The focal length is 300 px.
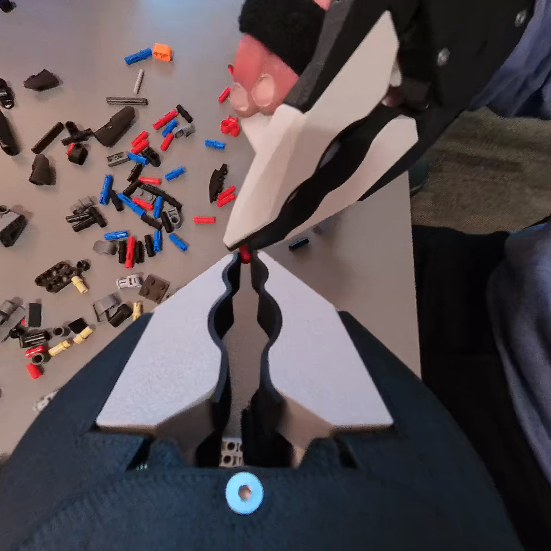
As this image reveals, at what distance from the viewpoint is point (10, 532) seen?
0.042 metres

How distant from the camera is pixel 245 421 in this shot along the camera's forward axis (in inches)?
7.74

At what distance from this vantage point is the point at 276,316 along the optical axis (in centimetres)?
9.5

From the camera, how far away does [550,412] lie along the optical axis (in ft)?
0.866

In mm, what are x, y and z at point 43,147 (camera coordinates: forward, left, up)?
(213, 176, 96)

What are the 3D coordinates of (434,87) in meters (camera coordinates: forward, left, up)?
(0.138, -0.066, 0.080)

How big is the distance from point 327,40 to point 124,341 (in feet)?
0.382

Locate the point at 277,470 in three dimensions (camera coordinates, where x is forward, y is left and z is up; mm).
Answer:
(51, 0, -34)

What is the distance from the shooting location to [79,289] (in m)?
0.190

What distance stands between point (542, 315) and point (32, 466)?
1.083 feet

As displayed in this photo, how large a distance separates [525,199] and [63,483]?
67.70 inches

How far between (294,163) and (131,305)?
14.8 centimetres

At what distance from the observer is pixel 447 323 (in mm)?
348

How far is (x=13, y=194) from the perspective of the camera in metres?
0.201

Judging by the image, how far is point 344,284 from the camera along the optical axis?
0.241m

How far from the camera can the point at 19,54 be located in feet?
0.754

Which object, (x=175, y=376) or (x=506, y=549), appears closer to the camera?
(x=506, y=549)

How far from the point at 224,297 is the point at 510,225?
1548 millimetres

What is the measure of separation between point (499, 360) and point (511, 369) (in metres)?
0.014
